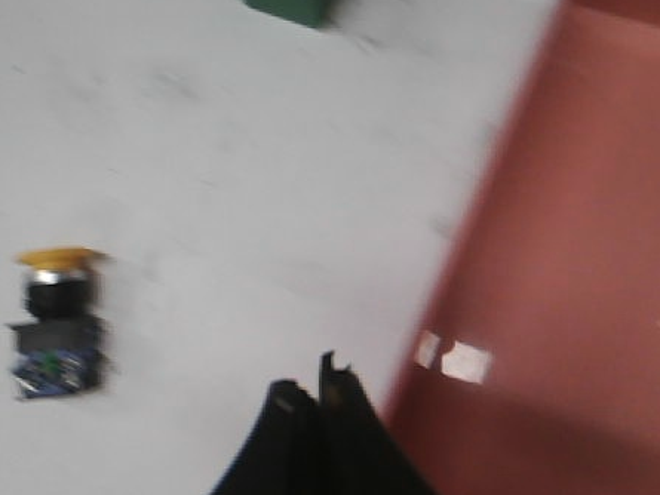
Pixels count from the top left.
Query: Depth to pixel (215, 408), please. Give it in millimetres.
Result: 384 millimetres.
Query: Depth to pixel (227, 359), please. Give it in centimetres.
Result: 38.7 centimetres.
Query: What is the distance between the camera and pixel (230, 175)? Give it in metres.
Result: 0.397 metres.
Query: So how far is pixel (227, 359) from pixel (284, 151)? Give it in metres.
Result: 0.116 metres.
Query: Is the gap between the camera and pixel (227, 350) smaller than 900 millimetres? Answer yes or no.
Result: Yes.
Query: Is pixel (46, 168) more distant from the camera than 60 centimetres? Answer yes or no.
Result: No.
